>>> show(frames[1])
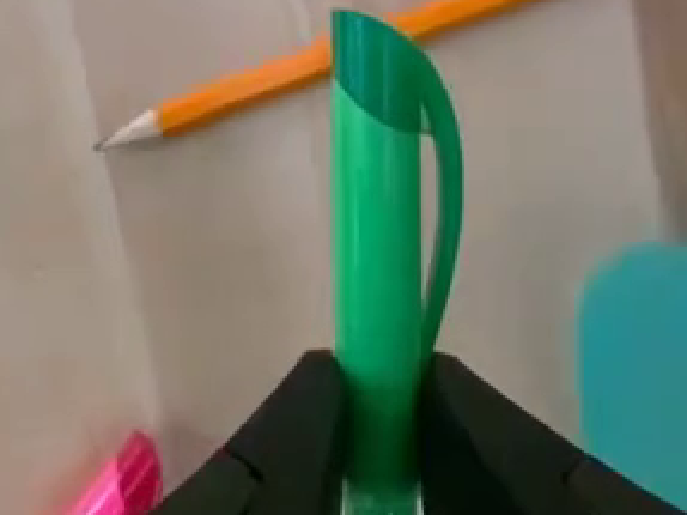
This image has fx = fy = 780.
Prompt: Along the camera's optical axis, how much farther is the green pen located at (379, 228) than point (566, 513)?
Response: 0.03m.

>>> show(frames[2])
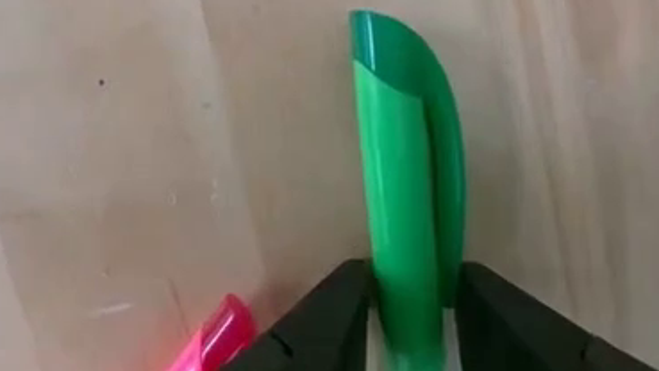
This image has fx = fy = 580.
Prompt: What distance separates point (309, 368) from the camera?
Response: 0.07m.

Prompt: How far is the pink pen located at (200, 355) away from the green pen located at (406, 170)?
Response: 0.05m.

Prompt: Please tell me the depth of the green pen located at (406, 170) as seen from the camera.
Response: 0.09m.

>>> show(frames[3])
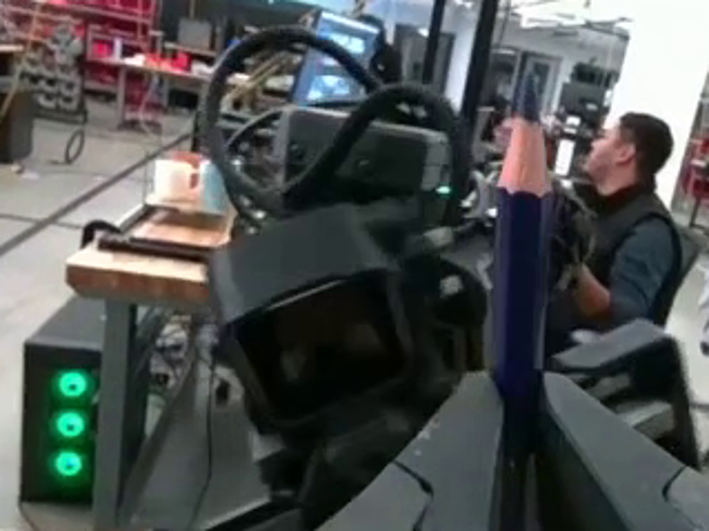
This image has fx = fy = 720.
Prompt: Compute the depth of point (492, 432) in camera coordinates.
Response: 0.08m.

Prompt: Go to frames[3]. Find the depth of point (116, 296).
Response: 1.57m.

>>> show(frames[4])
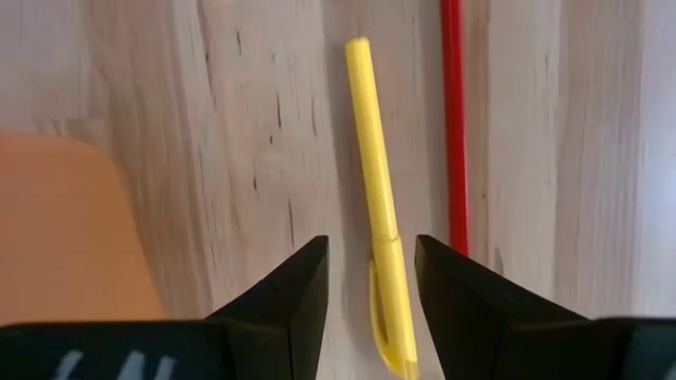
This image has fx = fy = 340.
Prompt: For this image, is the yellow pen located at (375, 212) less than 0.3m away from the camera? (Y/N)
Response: Y.

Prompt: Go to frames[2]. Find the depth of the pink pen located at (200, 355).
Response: 0.10m.

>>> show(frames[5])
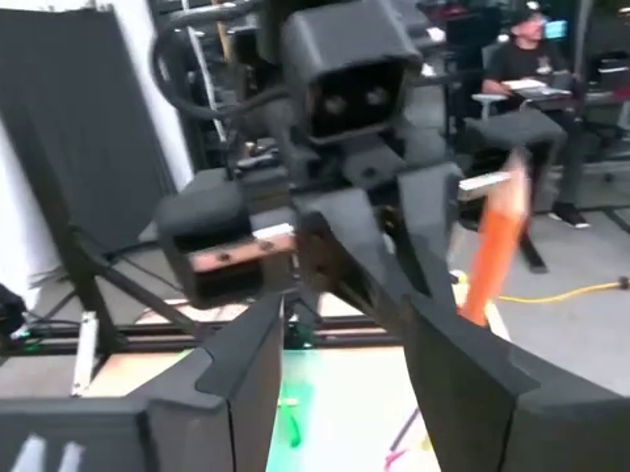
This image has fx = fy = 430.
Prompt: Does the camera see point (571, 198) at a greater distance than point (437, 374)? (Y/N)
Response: Y.

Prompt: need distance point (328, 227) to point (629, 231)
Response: 3.42m.

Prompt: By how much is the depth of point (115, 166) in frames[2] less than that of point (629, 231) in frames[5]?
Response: 2.78m.

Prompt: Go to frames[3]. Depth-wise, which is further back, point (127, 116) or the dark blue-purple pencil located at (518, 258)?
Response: Point (127, 116).

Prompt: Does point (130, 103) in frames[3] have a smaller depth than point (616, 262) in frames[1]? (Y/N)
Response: N.

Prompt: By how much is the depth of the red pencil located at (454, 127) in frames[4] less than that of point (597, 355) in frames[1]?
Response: 0.07m.

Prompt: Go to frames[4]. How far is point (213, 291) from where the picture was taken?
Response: 0.15m.

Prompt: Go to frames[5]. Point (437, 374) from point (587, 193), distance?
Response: 4.03m.

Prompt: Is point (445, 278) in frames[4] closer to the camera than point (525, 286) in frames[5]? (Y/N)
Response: Y.

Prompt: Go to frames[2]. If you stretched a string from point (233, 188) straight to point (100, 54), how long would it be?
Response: 0.03m.

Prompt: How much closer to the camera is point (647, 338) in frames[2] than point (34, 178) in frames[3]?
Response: 5.81m.

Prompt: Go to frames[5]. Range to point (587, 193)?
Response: 3.45m.

